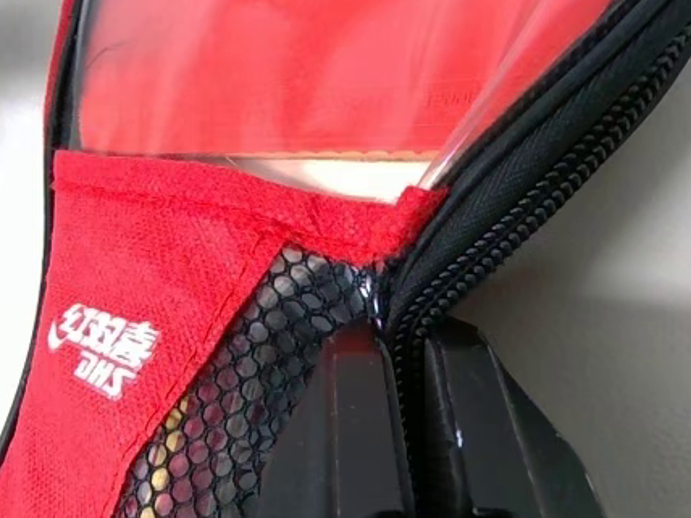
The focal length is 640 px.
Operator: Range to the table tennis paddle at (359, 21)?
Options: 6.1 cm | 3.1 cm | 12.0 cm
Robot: 12.0 cm
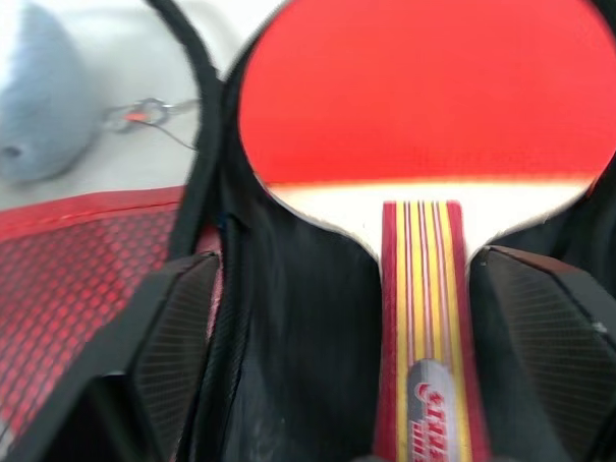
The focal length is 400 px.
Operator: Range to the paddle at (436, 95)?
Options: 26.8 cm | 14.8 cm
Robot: 14.8 cm
